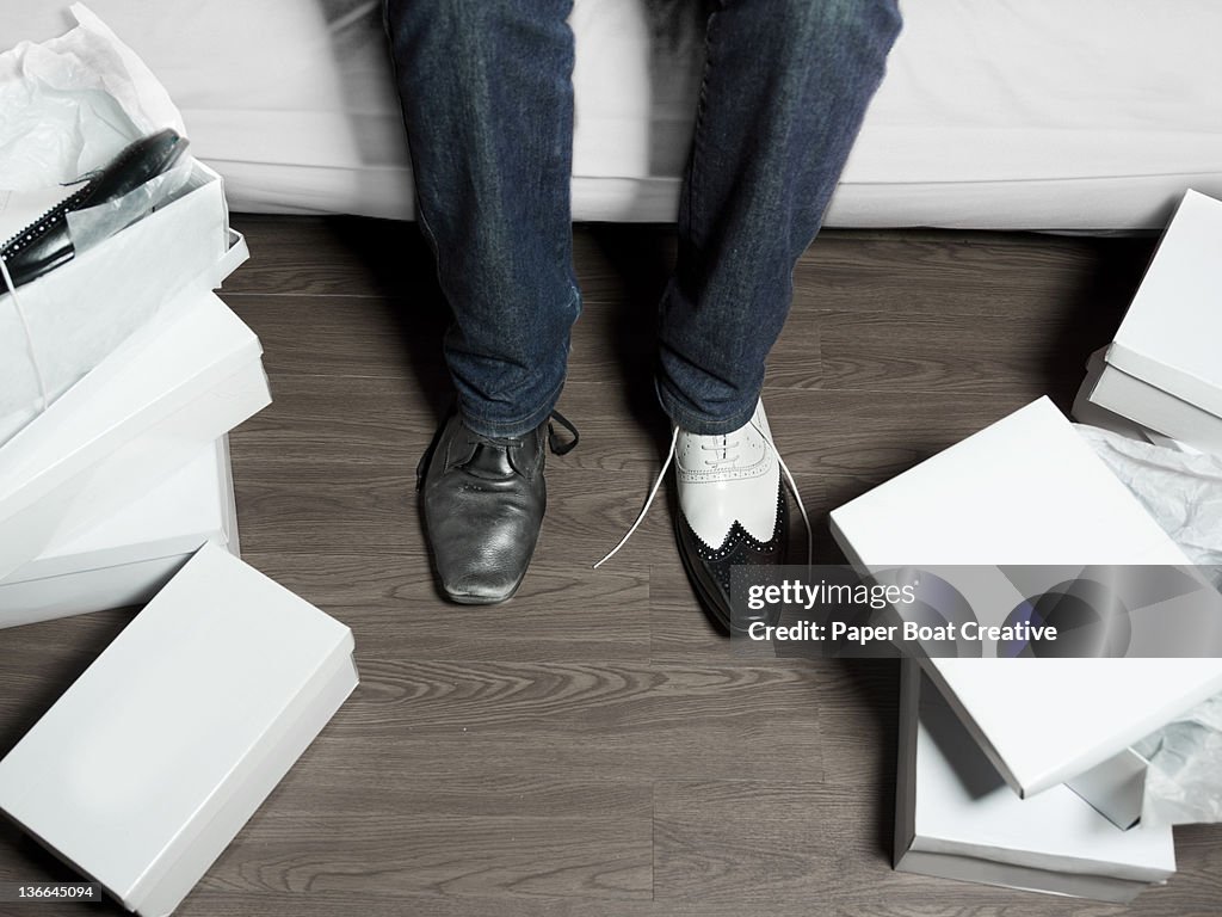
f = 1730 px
Measured in 3D, the distance from the black leather shoe located at 486,509 to the black and white wingtip shoe located at 728,511 is twenty-three centimetres.
From where the picture was taken, the white shoe box located at 1003,820 is about one hundred forty-two centimetres away.
In this image, the depth of the black and white wingtip shoe located at 728,511 is roughly one hundred fifty-eight centimetres.
The camera's distance to the black leather shoe located at 486,509 comes out to one hundred sixty centimetres.
The camera's distance to point 51,395 comes out to one hundred forty centimetres.
The distance separating point 900,523 and the white shoe box located at 1003,820 is roughly twenty-six centimetres.
The direct distance between point 937,143 and point 158,274 works out to seventy centimetres.
